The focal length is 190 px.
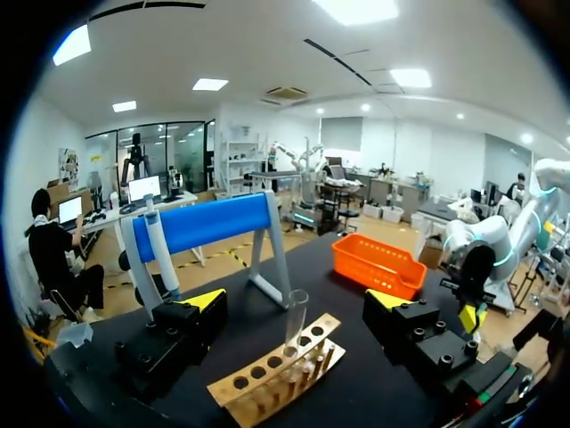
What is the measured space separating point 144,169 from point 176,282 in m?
3.073

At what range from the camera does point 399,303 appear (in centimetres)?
8.0

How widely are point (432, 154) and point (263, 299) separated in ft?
16.861

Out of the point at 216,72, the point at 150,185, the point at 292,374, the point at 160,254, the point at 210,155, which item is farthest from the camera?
the point at 210,155

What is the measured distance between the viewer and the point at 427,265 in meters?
1.899

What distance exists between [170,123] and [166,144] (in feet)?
2.101

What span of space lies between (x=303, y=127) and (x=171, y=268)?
6.340 metres

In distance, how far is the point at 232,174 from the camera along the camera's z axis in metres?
4.460

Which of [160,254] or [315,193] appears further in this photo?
[315,193]

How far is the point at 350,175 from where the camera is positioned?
5.140 meters

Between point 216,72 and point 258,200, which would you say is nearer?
point 258,200

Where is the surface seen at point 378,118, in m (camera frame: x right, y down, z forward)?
(2.419, -3.009, 4.429)

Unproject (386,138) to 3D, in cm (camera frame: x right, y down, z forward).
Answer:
(256.3, -236.7, 447.8)

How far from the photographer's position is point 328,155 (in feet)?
19.805

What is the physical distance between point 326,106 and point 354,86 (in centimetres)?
152.2

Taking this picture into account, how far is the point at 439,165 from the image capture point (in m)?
3.556

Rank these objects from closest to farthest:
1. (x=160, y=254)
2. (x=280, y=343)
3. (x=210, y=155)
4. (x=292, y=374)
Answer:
(x=160, y=254) → (x=292, y=374) → (x=280, y=343) → (x=210, y=155)

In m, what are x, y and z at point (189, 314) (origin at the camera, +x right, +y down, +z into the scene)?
(-0.045, 0.039, 0.066)

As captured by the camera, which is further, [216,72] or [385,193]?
[385,193]

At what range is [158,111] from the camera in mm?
3456

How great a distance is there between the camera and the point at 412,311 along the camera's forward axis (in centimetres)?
6.5

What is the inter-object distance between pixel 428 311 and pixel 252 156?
518.3cm

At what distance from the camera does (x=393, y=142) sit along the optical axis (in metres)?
4.360
